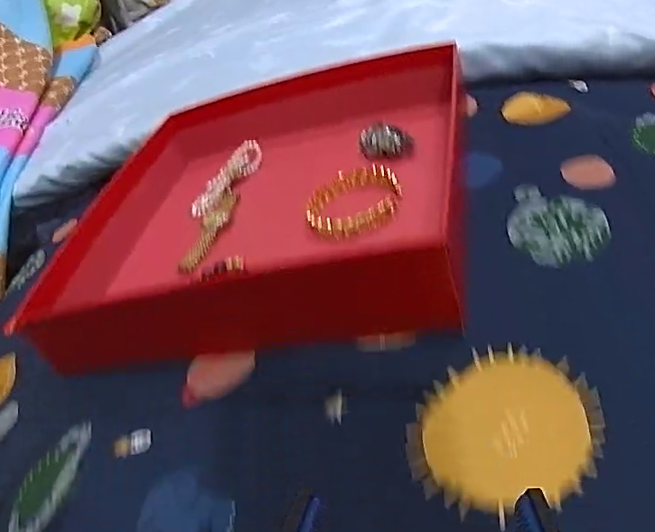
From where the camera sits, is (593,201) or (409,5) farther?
(409,5)

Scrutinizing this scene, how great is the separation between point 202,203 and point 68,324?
0.500ft

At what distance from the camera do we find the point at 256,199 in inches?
15.02

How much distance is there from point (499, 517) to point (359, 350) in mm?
99

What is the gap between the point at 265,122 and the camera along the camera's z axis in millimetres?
443

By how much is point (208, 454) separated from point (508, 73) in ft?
1.136

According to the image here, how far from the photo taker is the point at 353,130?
41.4 centimetres

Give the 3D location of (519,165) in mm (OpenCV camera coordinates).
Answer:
(110, -62, 314)

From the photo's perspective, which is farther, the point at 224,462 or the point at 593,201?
the point at 593,201

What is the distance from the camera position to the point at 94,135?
54.2 cm

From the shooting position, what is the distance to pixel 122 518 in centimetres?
21.8

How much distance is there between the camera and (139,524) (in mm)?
213

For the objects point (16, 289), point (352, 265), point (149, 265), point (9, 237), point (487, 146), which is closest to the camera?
point (352, 265)

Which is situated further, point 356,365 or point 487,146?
point 487,146

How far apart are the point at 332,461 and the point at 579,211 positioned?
0.175 metres

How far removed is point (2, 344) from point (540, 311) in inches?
14.91

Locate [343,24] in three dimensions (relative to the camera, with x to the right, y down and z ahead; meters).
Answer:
(0.008, -0.251, 0.542)

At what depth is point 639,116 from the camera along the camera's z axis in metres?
0.326

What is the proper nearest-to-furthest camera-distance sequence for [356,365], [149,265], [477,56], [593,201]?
[356,365]
[593,201]
[149,265]
[477,56]

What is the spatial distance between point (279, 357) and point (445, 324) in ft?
0.257

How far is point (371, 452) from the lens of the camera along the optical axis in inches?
7.91

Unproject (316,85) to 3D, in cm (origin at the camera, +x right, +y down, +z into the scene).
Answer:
(-1.2, -13.9, 41.7)

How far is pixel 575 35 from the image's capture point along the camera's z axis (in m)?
0.384
